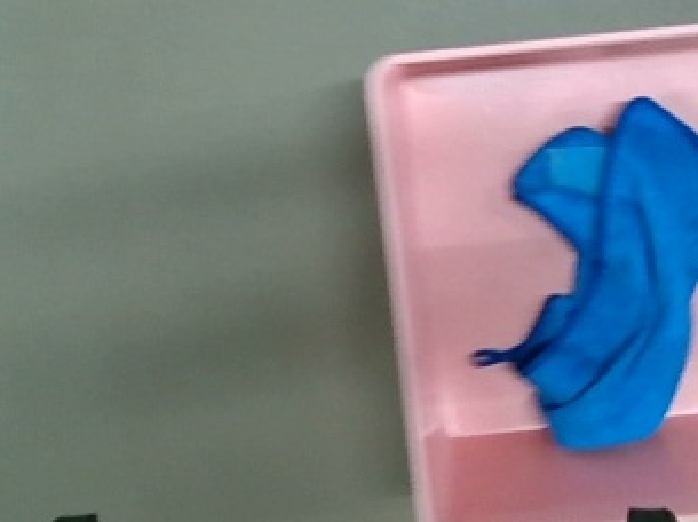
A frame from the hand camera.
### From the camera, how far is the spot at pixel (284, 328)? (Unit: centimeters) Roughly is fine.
That's 53 centimeters.

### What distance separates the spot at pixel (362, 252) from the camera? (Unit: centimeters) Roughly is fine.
Its depth is about 51 centimeters.

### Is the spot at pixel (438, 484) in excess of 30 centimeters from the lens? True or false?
True

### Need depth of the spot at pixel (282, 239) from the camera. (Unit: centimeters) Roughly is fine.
Maybe 51 centimeters.

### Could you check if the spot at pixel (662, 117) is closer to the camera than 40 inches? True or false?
True

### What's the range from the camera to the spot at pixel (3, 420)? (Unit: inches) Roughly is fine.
22 inches.

